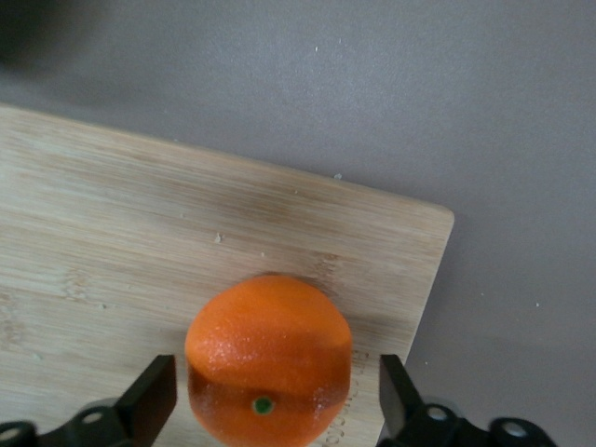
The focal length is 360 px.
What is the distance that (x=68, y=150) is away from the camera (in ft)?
0.553

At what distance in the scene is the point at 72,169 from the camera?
171 millimetres

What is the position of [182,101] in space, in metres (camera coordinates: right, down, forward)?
(-0.058, -0.061, 0.175)

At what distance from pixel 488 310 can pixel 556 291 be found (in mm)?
39

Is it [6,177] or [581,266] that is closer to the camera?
[6,177]

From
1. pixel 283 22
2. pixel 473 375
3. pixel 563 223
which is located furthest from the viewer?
pixel 473 375

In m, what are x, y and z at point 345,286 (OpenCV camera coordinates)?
(0.023, 0.030, 0.186)

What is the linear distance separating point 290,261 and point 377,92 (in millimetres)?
93

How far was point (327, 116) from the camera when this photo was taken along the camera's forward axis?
178 millimetres

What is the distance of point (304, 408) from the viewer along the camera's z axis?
0.136 metres

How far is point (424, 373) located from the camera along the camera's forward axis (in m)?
0.213

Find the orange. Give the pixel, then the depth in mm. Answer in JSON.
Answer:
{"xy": [268, 349], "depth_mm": 134}

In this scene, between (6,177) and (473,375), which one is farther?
(473,375)

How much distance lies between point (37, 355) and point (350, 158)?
198 millimetres

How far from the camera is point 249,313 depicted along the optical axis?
14.3 centimetres

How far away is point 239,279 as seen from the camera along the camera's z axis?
18.4cm

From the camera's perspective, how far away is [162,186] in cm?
17.3

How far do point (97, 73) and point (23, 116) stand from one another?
0.038m
